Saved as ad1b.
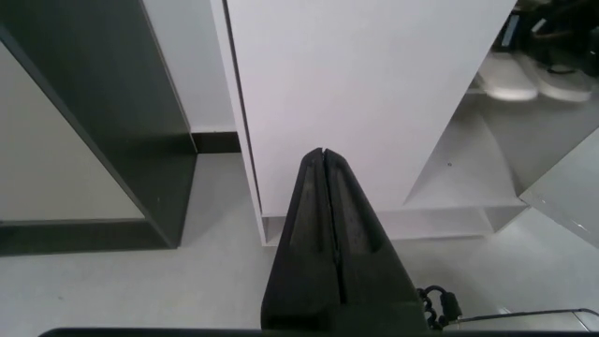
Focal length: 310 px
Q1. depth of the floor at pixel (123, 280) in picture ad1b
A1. About 62.6 cm

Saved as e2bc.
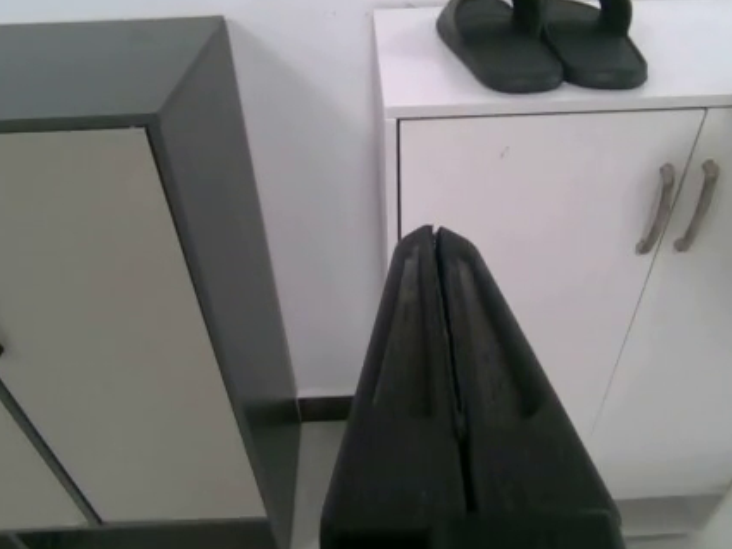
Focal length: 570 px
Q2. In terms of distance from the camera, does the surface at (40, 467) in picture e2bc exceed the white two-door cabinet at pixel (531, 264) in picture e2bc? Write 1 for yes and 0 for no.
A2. 1

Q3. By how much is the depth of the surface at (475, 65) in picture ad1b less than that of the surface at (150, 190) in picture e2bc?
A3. 9.9 cm

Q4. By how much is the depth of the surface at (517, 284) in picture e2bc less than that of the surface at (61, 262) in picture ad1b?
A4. 13.8 cm

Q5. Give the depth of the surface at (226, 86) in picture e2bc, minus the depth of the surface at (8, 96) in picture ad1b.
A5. 23.8 cm

